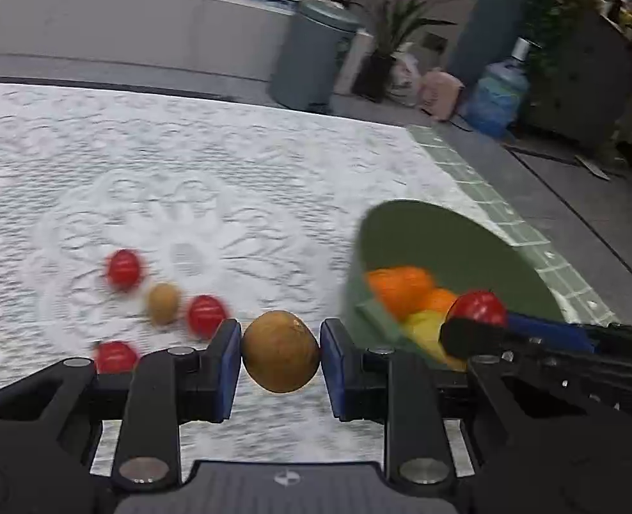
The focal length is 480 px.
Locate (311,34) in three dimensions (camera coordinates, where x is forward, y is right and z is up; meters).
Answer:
(1.582, -0.010, 0.795)

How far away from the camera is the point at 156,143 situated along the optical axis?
0.481 metres

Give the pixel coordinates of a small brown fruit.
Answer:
[164, 303]

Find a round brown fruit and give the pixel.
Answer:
[281,352]

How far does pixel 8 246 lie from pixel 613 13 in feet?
12.040

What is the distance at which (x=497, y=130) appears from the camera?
250.9 cm

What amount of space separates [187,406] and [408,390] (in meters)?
0.049

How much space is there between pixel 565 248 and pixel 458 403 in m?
1.964

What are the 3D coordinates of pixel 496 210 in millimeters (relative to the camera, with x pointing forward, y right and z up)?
(678, 270, 66)

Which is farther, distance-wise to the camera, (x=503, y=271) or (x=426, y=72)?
(x=426, y=72)

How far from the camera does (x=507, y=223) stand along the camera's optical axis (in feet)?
2.159

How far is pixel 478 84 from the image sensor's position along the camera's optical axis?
96.72 inches

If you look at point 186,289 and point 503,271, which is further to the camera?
point 503,271

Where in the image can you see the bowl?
(450,239)

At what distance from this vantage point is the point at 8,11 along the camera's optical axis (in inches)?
47.40

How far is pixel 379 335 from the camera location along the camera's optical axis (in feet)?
0.894

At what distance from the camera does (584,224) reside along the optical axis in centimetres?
208.8

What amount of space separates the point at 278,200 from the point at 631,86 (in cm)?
371.9

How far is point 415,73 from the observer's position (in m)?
2.213

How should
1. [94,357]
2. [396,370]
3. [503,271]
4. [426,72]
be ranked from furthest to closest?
[426,72], [503,271], [94,357], [396,370]

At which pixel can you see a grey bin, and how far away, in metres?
[316, 59], 1.636 metres
